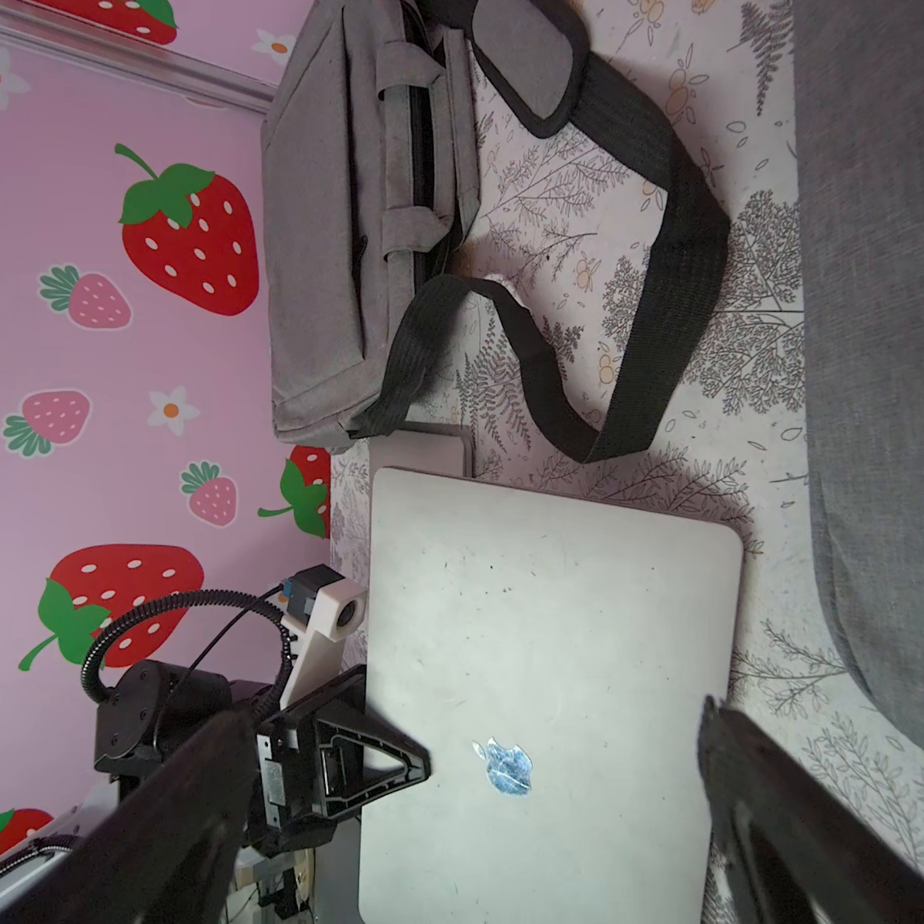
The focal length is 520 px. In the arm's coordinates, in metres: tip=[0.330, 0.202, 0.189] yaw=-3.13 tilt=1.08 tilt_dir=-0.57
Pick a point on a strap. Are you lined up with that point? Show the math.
Strap: at (614, 113)
Where the gripper would land if it went straight down: (855, 624)
Offset right in the picture ≈ -0.114 m
Offset up in the picture ≈ 0.235 m
Picture right, in the arm's axes = (cos(yaw), sin(yaw)) = (cos(-3.13), sin(-3.13)) = (-1.000, -0.012)
Picture up, in the arm's axes = (-sin(yaw), cos(yaw)) = (0.012, -1.000)
Move = offset right * picture right + offset up * picture up = -0.114 * (-1.000, -0.012) + 0.235 * (0.012, -1.000) = (0.117, -0.234) m
New position = tip + move = (0.330, 0.202) + (0.117, -0.234) = (0.447, -0.032) m
Distance to move = sqrt(0.117^2 + (-0.234)^2) = 0.262 m
Lined up (within 0.02 m)? 0.262 >= 0.02, so no
